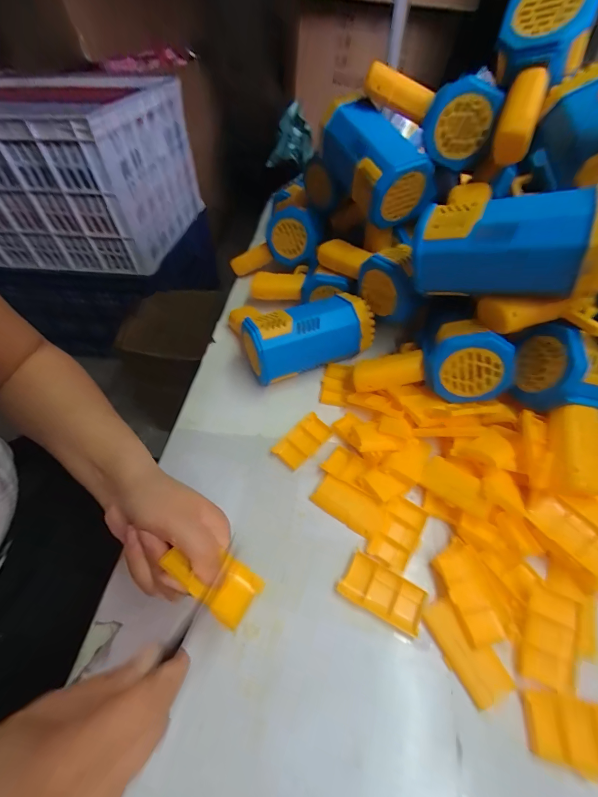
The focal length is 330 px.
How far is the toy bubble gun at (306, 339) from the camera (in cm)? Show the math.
Edges: (244, 351), (370, 310)
Physical size ≈ 16.4 cm
Apparent size = √((370 − 244)² + (351 − 310)²) = 133 px
Depth = focal length × physical size / apparent size = 330 × 16.4 / 133 = 40.7 cm
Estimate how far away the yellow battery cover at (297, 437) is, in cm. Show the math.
Edges: (281, 461), (322, 421)
Physical size ≈ 6.2 cm
Apparent size = √((322 − 281)² + (461 − 421)²) = 57 px
Depth = focal length × physical size / apparent size = 330 × 6.2 / 57 = 35.9 cm
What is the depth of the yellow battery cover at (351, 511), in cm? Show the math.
Edges: (318, 485), (380, 527)
Physical size ≈ 7.1 cm
Apparent size = √((380 − 318)² + (527 − 485)²) = 75 px
Depth = focal length × physical size / apparent size = 330 × 7.1 / 75 = 31.2 cm
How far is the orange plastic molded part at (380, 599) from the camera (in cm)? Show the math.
Edges: (345, 571), (421, 617)
Physical size ≈ 7.1 cm
Apparent size = √((421 − 345)² + (617 − 571)²) = 89 px
Depth = focal length × physical size / apparent size = 330 × 7.1 / 89 = 26.3 cm
